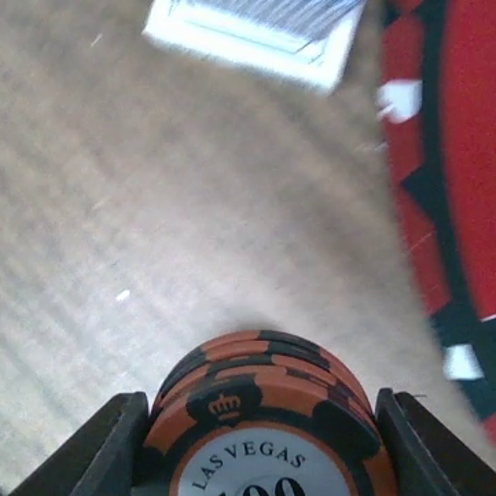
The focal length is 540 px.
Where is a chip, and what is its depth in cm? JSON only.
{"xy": [260, 465], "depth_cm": 7.5}
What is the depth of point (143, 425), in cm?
8.1
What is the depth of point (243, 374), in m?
0.078
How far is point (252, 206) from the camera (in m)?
0.193
